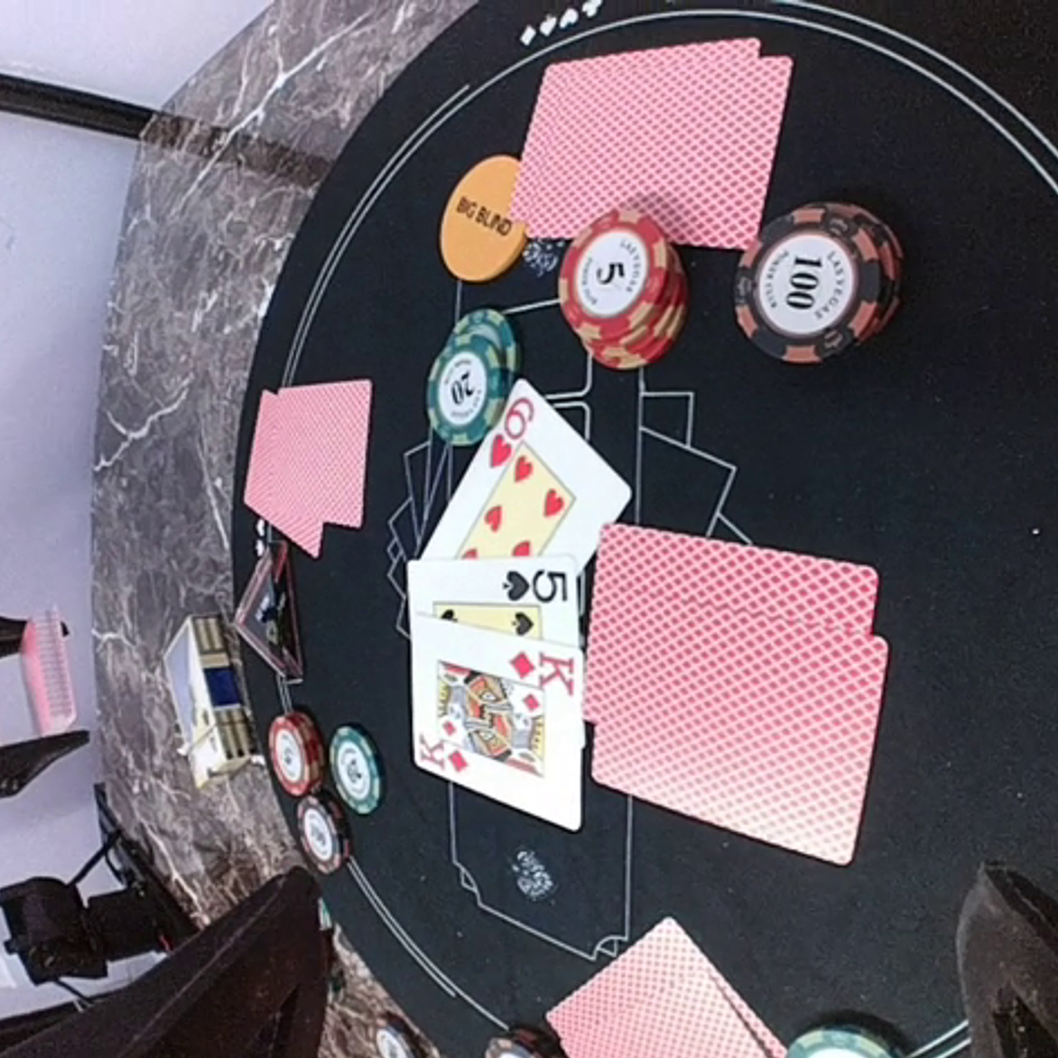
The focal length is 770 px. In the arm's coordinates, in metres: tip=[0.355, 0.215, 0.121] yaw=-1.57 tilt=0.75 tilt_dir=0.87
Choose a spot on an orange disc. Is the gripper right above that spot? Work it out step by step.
Orange disc: at (485, 218)
Going straight down, the gripper lands at: (894, 747)
Gap right in the image ≈ -0.143 m
Gap up in the image ≈ 0.171 m
Image right, in the arm's axes = (cos(yaw), sin(yaw)) = (cos(-1.57), sin(-1.57)) = (0.001, -1.000)
Image up, in the arm's axes = (-sin(yaw), cos(yaw)) = (1.000, 0.001)
Move = gap right * image right + gap up * image up = -0.143 * (0.001, -1.000) + 0.171 * (1.000, 0.001) = (0.171, 0.143) m
New position = tip + move = (0.355, 0.215) + (0.171, 0.143) = (0.526, 0.358) m
Length of the move = sqrt(0.171^2 + 0.143^2) = 0.223 m
Lined up (within 0.02 m)? 0.223 >= 0.02, so no
